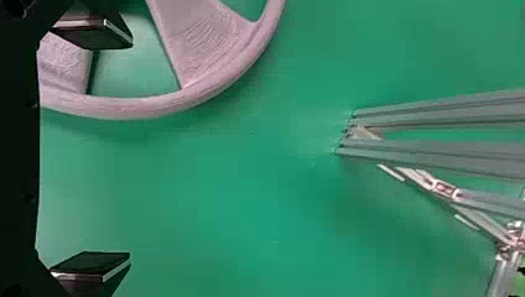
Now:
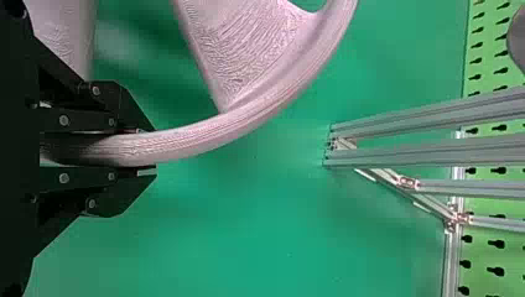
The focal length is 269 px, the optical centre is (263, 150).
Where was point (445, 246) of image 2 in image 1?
[492, 275]
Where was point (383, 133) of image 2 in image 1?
[408, 125]
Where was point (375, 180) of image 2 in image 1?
[405, 181]
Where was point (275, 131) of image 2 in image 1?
[282, 109]
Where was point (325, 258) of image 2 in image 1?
[321, 254]
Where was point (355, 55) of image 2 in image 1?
[405, 30]
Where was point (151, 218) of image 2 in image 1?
[131, 178]
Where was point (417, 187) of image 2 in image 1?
[457, 197]
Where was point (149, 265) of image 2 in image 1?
[124, 221]
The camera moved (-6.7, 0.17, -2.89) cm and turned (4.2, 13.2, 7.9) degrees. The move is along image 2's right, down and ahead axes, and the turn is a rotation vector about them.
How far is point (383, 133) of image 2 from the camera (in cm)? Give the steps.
Match in image 1: (408, 125)
Lens distortion: small
Corrected for the turn = (408, 125) rotated by (-4.2, -13.2, -7.9) degrees = (332, 132)
Parallax in x = 332 - 383 = -51 px
Pixels from centre = 332 - 263 = 69 px
Depth = (focal length * move right - pixels from centre * move ahead) / parallax = (269 * (-6.7) - 69 * (-2.89)) / (-51) = (-1802.3 - (-199.41)) / (-51) = -1602.89 / (-51) = 31.4 cm
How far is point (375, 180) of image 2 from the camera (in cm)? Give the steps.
Match in image 1: (405, 181)
Lens distortion: small
Corrected for the turn = (405, 181) rotated by (-4.2, -13.2, -7.9) degrees = (338, 183)
Parallax in x = 338 - 375 = -37 px
Pixels from centre = 338 - 263 = 75 px
Depth = (focal length * move right - pixels from centre * move ahead) / parallax = (269 * (-6.7) - 75 * (-2.89)) / (-37) = (-1802.3 - (-216.75)) / (-37) = -1585.55 / (-37) = 42.9 cm
